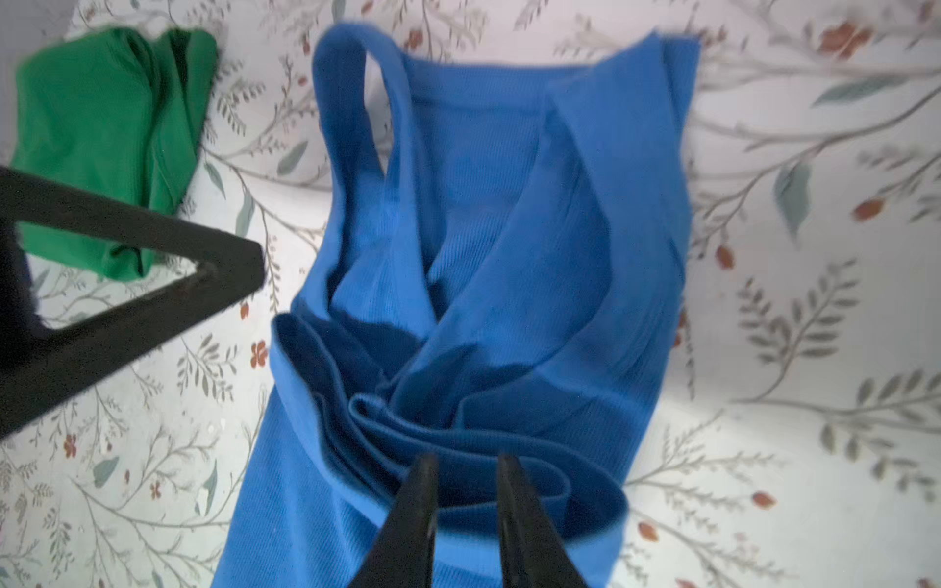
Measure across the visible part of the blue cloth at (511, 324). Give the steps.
Physical size ≈ 18.1 cm
Opposite edges: (304, 285), (667, 354)
Apparent size = √((667 - 304)² + (354 - 285)²) = 369 px
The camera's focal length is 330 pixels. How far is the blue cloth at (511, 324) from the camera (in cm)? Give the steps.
Depth = focal length × physical size / apparent size = 330 × 18.1 / 369 = 16.2 cm
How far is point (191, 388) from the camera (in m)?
0.230
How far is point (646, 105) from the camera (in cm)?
13.6
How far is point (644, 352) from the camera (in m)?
0.133
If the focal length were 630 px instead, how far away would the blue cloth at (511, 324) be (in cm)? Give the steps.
Depth = focal length × physical size / apparent size = 630 × 18.1 / 369 = 30.9 cm
